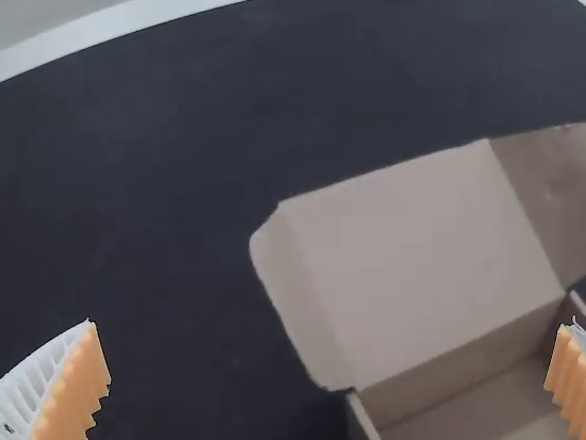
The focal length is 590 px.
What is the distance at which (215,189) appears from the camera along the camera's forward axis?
59.3 centimetres

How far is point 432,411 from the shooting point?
413 mm

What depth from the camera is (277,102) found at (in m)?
0.684

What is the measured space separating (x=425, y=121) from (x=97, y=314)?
40.5cm

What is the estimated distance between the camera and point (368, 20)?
811 millimetres

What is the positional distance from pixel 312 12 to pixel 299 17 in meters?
0.025

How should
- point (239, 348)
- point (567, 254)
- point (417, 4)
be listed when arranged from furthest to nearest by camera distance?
point (417, 4)
point (239, 348)
point (567, 254)

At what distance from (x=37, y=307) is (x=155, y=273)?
126 mm

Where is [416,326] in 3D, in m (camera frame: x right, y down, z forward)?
(0.075, 0.065, 0.352)

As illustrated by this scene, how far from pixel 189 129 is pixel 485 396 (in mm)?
438

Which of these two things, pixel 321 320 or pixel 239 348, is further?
pixel 239 348

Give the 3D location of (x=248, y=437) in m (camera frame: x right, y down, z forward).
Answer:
(-0.035, 0.161, 0.412)

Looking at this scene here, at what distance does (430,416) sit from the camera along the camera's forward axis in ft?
1.347

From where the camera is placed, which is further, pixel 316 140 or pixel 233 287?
pixel 316 140

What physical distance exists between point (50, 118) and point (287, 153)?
0.346 m

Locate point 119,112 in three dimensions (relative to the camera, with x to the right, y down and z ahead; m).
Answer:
(-0.221, -0.137, 0.704)

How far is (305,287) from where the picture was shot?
33.5 cm

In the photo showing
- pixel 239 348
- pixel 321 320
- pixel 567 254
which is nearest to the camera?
pixel 321 320

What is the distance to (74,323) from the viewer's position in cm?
49.3

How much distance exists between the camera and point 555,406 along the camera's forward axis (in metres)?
0.400

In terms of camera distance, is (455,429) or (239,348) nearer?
(455,429)

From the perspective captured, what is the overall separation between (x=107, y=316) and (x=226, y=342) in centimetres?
11.6

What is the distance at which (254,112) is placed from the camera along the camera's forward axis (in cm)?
67.5
